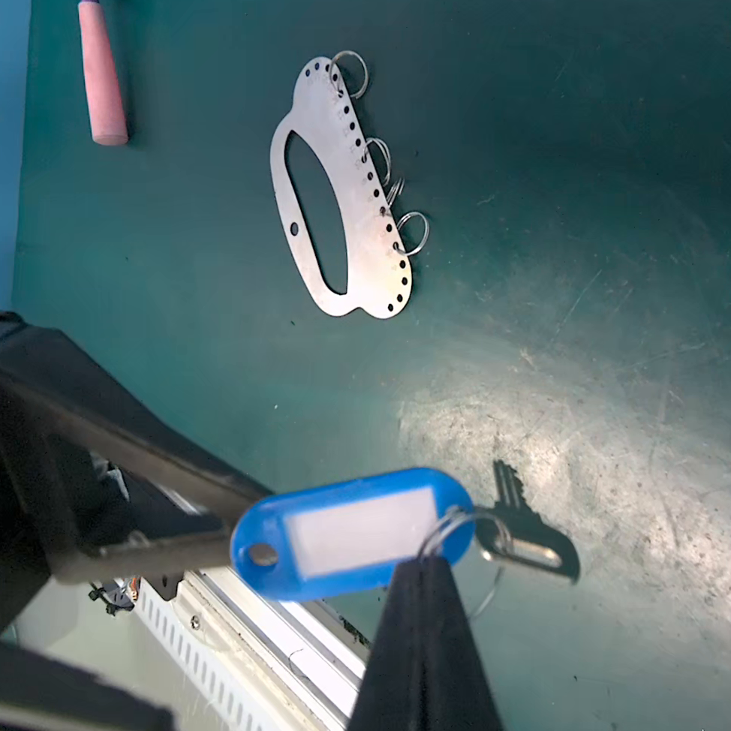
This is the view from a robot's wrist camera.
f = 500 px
(1) If the blue tag at pixel (323,542) were exchanged with the wooden handle, would the blue tag at pixel (323,542) have to travel rightward in the camera's view?
Solution: No.
(2) If the wooden handle and the blue tag at pixel (323,542) were slid sideways until both sat on one line of sight from the camera, which would block the view of the other, the blue tag at pixel (323,542) or the wooden handle?
Solution: The blue tag.
(3) Is the wooden handle closer to the image's left edge than to its right edge?
Solution: Yes.
(4) If they were exactly equal in size, which would fill less of the frame: the wooden handle or the blue tag at pixel (323,542)?
Solution: The wooden handle.
(5) Turn the image a quarter turn counterclockwise. Which of the blue tag at pixel (323,542) or the wooden handle would then be further left?
Solution: The wooden handle.
